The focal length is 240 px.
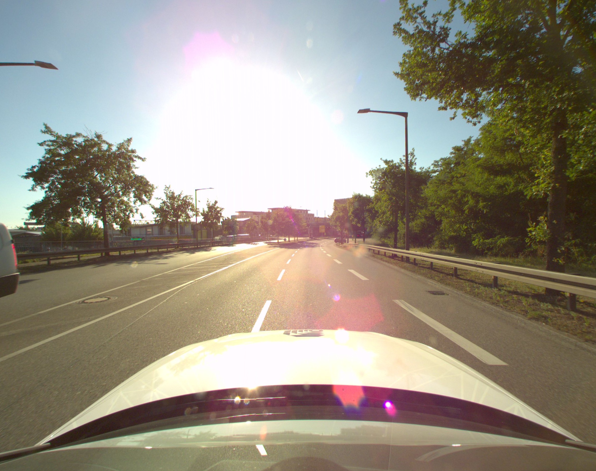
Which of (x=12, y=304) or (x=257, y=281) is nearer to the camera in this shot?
(x=12, y=304)

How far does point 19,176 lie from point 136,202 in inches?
245

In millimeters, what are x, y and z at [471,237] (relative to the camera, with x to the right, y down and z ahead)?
(12491, 149, 17312)

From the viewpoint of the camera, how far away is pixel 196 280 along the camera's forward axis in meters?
9.21

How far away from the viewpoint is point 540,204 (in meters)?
12.1

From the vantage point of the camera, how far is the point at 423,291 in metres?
6.86

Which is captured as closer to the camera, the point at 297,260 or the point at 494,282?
the point at 494,282

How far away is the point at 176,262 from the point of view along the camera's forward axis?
15.9m

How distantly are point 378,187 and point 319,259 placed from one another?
6595 millimetres

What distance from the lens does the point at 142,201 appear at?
18.8 meters

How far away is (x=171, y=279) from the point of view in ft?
31.4

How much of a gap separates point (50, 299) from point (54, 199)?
1376cm

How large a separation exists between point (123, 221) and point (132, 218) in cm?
73

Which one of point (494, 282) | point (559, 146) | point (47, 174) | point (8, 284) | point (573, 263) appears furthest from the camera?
point (47, 174)

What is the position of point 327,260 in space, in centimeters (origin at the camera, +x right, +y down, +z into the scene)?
(205, 173, 1693)

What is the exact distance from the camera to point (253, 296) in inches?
258

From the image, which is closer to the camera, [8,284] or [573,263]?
[8,284]

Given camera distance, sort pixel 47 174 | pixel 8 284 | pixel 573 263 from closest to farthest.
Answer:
pixel 8 284 → pixel 573 263 → pixel 47 174

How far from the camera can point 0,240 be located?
17.2 feet

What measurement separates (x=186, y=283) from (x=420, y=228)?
80.9 feet

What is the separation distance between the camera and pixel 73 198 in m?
15.3

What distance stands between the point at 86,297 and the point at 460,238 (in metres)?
21.3

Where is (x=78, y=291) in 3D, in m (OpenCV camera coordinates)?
(-6.73, 1.69, 7.47)
